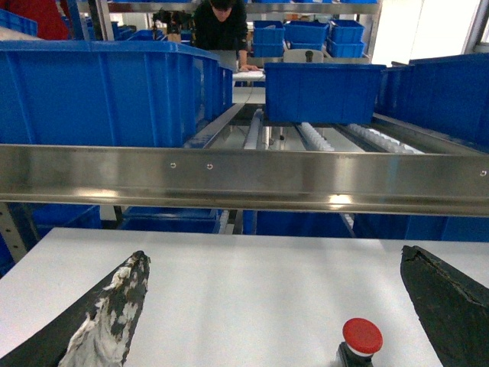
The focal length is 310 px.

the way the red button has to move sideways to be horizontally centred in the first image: left.
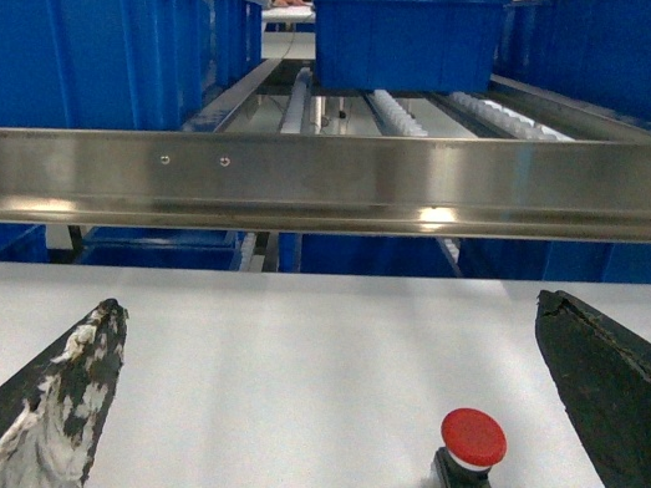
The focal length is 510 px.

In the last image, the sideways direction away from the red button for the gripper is left.
